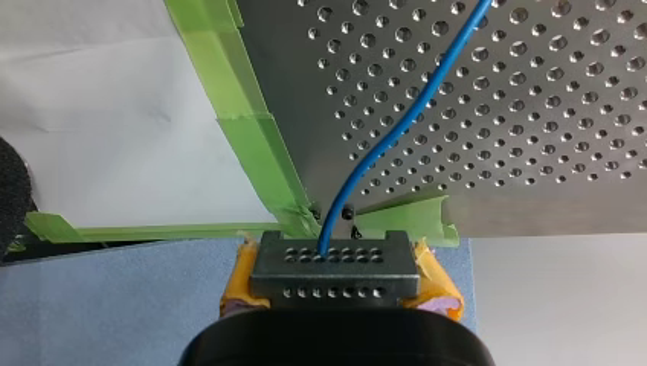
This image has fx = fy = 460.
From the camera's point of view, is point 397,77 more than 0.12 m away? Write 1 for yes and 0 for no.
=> 1
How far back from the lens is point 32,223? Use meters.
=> 0.512 m.
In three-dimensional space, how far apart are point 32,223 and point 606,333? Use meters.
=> 0.814 m.
